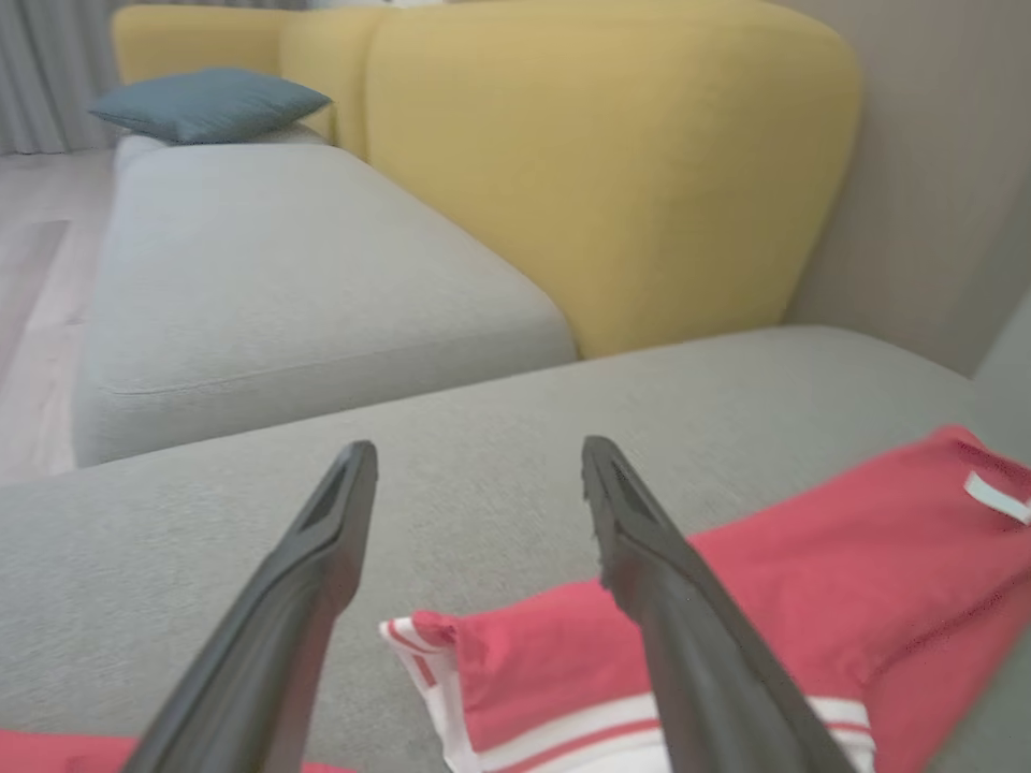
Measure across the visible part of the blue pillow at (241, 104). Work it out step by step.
Physical size ≈ 65.5 cm
Opposite edges: (89, 112), (329, 100)
Size in pixels = √((329 - 89)² + (112 - 100)²) = 240 px
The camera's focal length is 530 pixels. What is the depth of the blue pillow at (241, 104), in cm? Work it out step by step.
Distance = focal length × physical size / size in pixels = 530 × 65.5 / 240 = 144.6 cm
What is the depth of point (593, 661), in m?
0.199
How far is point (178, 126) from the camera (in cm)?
126.1
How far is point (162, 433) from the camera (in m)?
0.476
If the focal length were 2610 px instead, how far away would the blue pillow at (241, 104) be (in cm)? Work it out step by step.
Distance = focal length × physical size / size in pixels = 2610 × 65.5 / 240 = 712.3 cm
